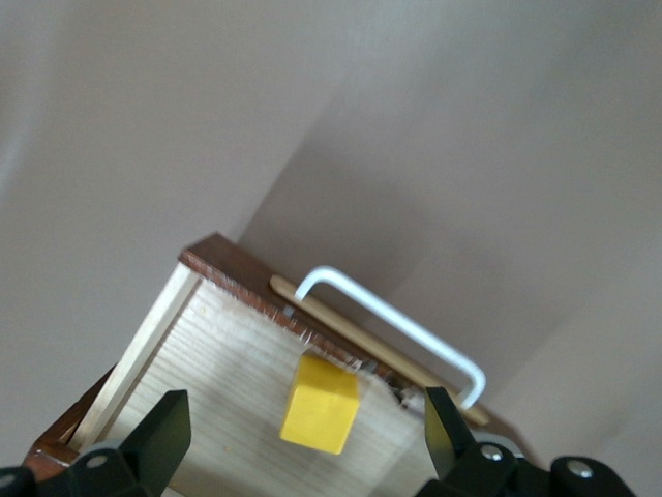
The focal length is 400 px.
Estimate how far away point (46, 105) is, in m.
0.400
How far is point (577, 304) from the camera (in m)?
0.442
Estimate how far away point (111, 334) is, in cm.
46.5
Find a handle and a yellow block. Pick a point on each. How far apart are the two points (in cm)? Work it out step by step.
Handle: at (327, 274), depth: about 29.4 cm
Yellow block: at (323, 404), depth: about 29.4 cm
Offset across the image: about 9.5 cm
Depth offset = 29.4 - 29.4 = 0.0 cm
Distance = sqrt(offset across the image^2 + depth offset^2) = sqrt(9.5^2 + 0.0^2) = 9.5 cm
